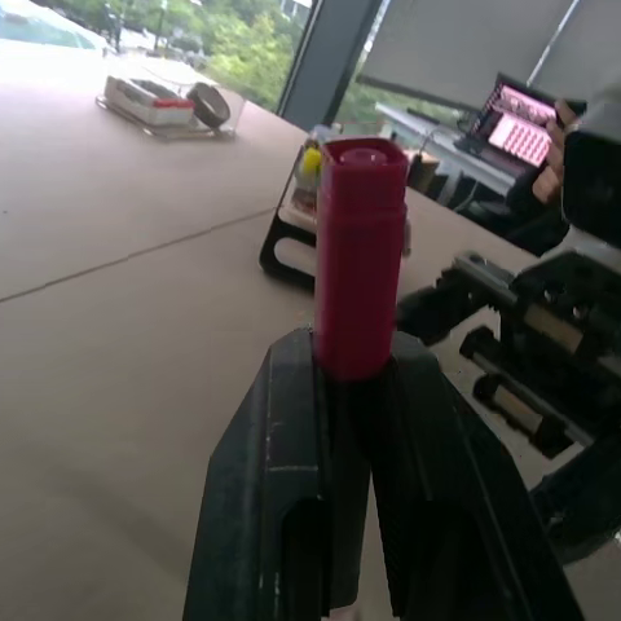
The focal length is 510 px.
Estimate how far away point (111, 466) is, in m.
0.184
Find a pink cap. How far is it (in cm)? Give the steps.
Location: (359, 259)
Opposite edges: (354, 380), (365, 138)
Size in the image = sqrt((365 - 354)^2 + (380 - 138)^2) = 242 px
Actual size ≈ 3.6 cm
Depth = focal length * actual size / size in the image = 510 * 3.6 / 242 = 7.6 cm
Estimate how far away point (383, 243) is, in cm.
7.1
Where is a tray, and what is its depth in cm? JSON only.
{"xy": [168, 102], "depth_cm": 48.8}
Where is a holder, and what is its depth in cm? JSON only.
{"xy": [302, 238], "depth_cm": 34.0}
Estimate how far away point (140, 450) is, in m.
0.195
